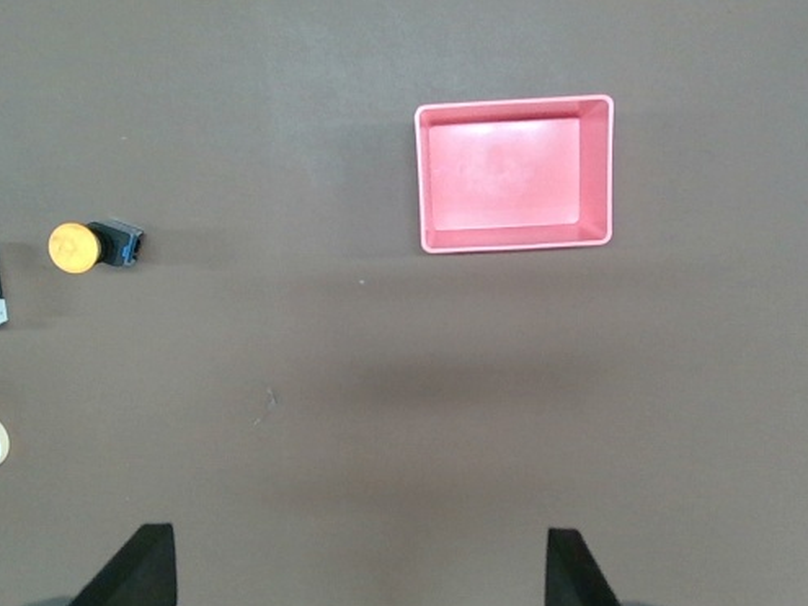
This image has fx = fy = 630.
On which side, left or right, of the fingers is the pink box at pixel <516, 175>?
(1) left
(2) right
(2) right
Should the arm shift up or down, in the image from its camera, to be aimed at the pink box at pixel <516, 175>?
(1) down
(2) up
(2) up
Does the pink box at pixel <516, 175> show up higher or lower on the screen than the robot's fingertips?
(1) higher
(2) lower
(1) higher
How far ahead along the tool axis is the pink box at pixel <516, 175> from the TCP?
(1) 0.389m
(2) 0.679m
(1) 0.389m
